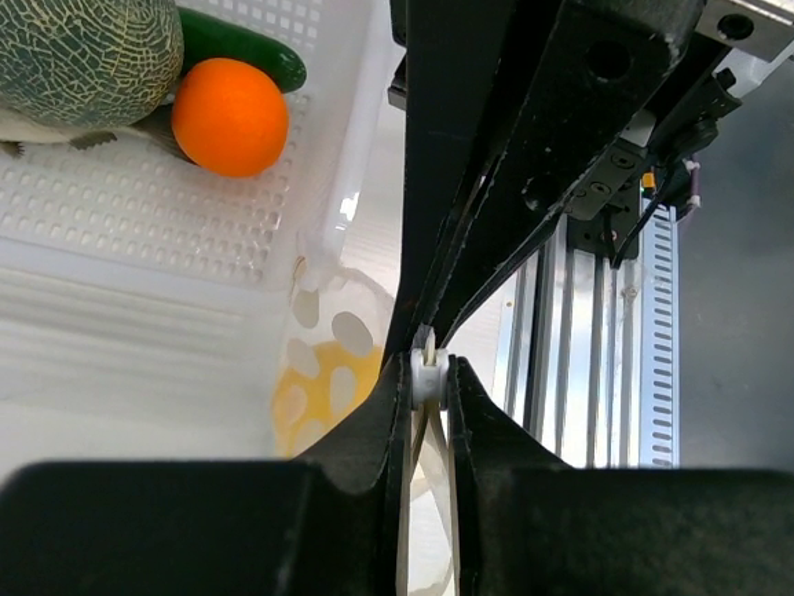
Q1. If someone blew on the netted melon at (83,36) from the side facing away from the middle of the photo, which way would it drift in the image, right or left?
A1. right

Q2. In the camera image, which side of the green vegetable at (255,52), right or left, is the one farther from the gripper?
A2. left

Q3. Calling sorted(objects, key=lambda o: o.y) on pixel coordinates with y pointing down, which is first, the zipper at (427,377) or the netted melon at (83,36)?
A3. the netted melon

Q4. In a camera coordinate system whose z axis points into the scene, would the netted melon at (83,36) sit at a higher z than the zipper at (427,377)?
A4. yes

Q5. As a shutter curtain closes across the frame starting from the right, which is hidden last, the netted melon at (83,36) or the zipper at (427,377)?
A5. the netted melon

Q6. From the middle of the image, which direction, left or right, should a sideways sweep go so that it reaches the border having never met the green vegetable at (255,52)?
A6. right

